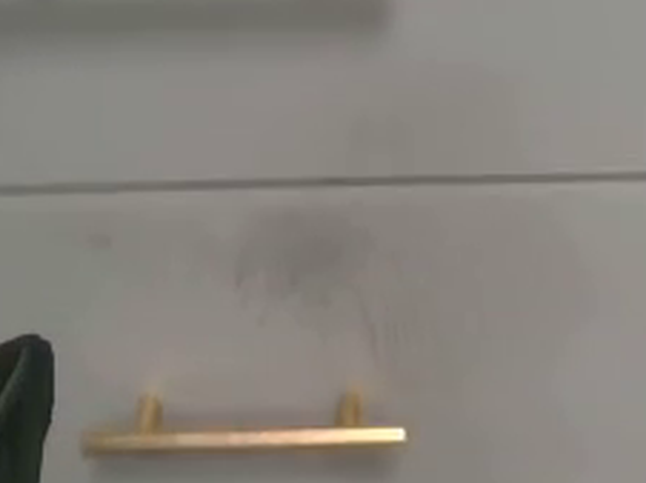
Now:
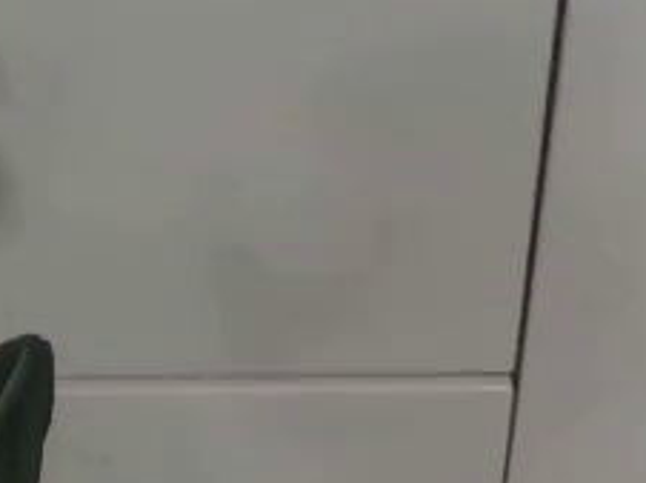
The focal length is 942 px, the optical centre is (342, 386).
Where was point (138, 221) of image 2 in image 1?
[477, 33]
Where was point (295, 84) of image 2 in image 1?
out of view
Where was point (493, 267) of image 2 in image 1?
out of view
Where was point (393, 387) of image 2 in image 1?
[636, 180]
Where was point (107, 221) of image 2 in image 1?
[454, 33]
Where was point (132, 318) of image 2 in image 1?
[452, 119]
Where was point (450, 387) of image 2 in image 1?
out of view
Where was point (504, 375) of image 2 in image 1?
out of view
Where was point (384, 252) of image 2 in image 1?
out of view
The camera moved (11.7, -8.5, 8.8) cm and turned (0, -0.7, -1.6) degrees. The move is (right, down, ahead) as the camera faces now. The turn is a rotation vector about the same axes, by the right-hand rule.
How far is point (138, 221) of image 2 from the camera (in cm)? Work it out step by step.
Same point in image 1: (477, 33)
Lens distortion: small
With the camera's turn undone = (477, 33) rotated by (0, 0.7, 1.6) degrees = (499, 36)
Parallax in x = 499 - 138 = 361 px
Pixels from centre = 499 - 342 = 157 px
Depth = (focal length · move right - pixels from centre · move ahead) / parallax = (942 · 11.7 - 157 · 8.8) / 361 = (11021.4 - 1381.6) / 361 = 9639.8 / 361 = 26.7 cm
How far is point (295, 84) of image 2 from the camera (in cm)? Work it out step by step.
Same point in image 1: out of view, so can't triangulate
Depth ≈ 23.9 cm
